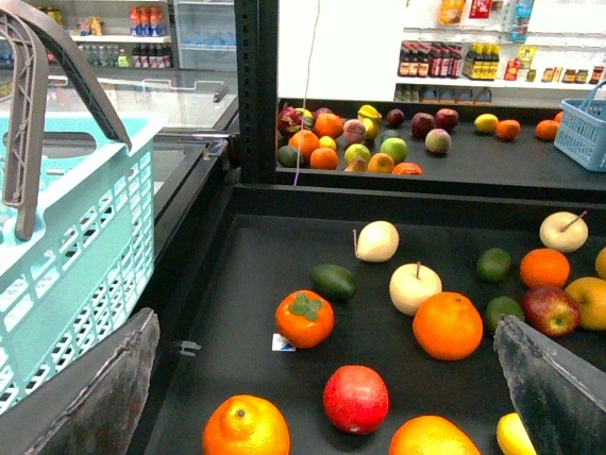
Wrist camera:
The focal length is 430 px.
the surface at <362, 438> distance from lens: 51 cm.
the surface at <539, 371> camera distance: 9 cm.
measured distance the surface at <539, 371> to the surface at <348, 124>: 139 cm.
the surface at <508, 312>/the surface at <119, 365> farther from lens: The surface at <508, 312>.
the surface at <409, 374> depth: 61 cm.
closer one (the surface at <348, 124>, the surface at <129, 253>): The surface at <129, 253>.
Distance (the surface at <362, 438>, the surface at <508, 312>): 32 cm.
